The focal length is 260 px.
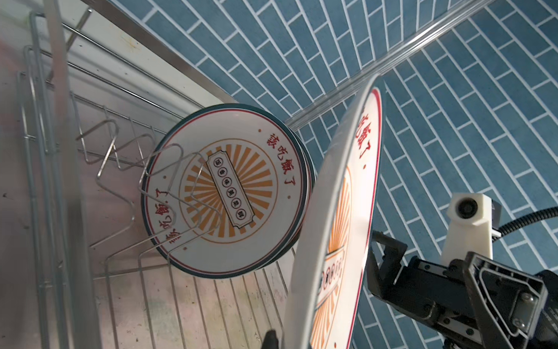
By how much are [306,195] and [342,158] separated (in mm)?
179

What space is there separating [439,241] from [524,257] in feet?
0.532

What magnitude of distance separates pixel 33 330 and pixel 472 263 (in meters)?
0.312

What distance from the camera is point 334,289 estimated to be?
166 mm

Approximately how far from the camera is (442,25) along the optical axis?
71.2 centimetres

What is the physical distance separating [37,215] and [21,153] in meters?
0.053

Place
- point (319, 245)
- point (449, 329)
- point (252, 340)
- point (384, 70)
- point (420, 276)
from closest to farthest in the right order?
point (319, 245)
point (449, 329)
point (420, 276)
point (252, 340)
point (384, 70)

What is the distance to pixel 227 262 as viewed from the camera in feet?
0.831

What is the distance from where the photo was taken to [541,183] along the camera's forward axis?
0.558m

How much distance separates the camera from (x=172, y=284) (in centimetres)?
28.1

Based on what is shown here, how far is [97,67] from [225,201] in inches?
9.57

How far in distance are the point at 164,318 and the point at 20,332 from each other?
4.36 inches

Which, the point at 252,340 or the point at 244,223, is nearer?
the point at 244,223

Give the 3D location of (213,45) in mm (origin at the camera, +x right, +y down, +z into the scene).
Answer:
(-138, -249, 557)

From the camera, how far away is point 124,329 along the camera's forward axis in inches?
8.60

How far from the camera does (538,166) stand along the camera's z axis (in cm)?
56.7

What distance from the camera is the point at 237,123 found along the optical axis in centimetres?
30.5

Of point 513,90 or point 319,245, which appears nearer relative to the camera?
point 319,245

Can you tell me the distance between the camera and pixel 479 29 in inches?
27.02

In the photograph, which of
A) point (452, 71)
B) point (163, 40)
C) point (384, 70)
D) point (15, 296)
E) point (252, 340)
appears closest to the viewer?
point (15, 296)

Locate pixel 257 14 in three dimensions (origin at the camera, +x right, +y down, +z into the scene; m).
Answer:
(-0.042, -0.296, 0.533)

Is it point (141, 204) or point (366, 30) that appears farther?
point (366, 30)

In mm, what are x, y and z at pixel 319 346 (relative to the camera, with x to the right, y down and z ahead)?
(24, 96, 146)
